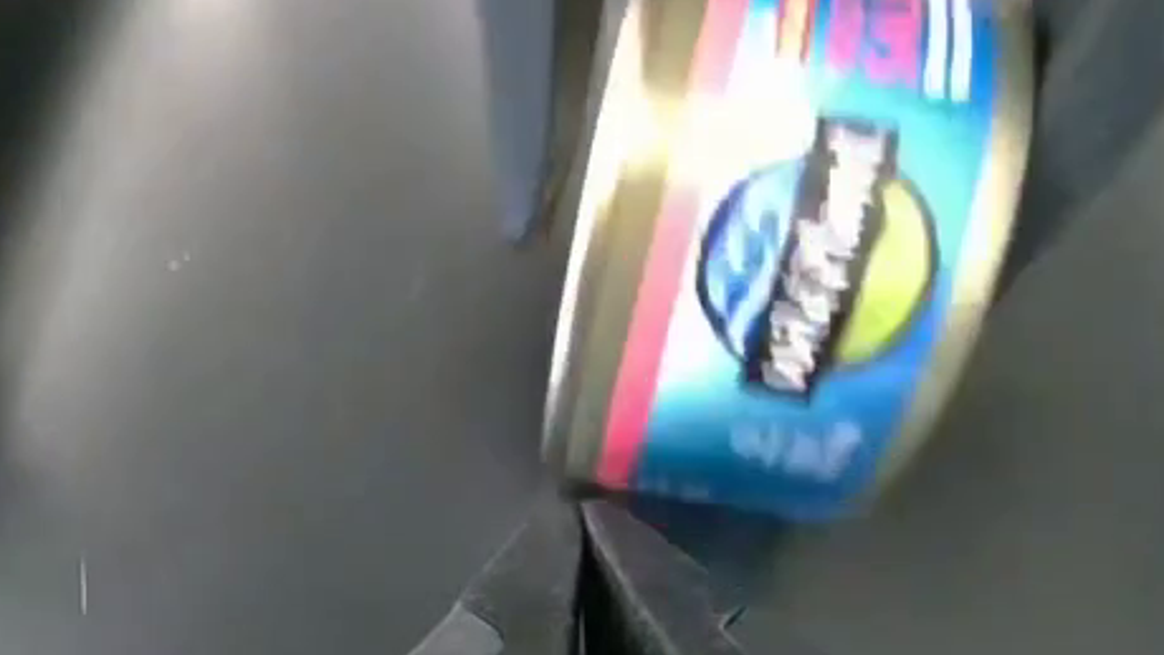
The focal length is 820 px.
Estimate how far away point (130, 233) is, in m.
0.190
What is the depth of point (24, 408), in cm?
17.2
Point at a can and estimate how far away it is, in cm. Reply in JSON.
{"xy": [800, 180], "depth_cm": 8.5}
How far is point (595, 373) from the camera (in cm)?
9.6
